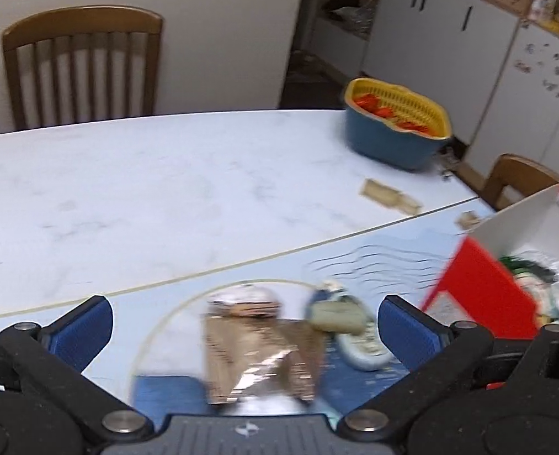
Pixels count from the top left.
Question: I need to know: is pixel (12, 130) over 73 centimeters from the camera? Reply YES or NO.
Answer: YES

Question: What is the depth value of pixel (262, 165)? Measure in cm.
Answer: ~54.7 centimeters

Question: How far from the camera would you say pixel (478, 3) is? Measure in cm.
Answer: ~182.9 centimeters

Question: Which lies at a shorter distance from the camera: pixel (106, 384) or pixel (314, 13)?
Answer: Pixel (106, 384)

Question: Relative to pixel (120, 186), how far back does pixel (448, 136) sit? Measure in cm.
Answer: ~11.1 centimeters

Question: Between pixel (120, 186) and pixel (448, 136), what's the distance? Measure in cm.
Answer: ~45.8 centimeters

